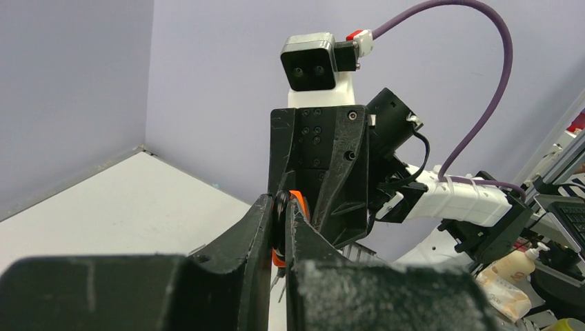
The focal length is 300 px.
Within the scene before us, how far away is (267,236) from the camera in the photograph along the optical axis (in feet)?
0.338

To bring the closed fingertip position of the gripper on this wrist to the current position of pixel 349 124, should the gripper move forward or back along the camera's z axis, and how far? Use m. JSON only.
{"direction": "forward", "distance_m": 0.062}

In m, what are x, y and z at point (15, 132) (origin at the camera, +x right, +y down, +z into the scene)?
(-0.567, -0.075, 0.607)

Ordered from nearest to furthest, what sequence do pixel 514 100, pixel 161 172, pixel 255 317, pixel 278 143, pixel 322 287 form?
pixel 322 287, pixel 255 317, pixel 278 143, pixel 514 100, pixel 161 172

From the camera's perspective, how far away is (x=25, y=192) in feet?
2.220

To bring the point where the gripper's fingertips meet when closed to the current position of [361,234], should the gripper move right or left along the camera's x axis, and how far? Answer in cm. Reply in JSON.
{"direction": "right", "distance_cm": 5.5}

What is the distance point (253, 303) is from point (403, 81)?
0.712 metres

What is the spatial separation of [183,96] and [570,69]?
36.14 inches

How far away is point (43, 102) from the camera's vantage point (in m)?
0.630

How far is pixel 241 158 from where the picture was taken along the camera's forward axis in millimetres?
898

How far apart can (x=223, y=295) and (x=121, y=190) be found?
842 millimetres

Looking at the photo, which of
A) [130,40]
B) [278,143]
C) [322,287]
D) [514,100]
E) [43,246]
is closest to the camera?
[322,287]

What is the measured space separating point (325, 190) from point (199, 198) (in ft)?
2.333

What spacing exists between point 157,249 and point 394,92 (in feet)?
2.150

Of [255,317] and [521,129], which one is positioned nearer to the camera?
[255,317]

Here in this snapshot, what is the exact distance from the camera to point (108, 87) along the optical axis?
0.768 metres

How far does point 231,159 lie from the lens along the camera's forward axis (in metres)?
0.911

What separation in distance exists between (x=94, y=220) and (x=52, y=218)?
79mm

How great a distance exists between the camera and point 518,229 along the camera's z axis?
0.438 m

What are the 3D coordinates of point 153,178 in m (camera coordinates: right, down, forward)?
(-0.391, 0.026, 0.846)

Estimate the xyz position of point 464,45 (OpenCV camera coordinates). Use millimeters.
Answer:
(366, -260, 623)

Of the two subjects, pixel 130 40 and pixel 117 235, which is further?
pixel 130 40

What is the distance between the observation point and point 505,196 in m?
0.427

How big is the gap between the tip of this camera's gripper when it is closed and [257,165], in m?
0.746

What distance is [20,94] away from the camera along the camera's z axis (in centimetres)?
58.2

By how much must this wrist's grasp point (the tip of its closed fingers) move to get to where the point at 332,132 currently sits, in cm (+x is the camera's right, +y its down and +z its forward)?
(3.7, -4.5, 7.8)
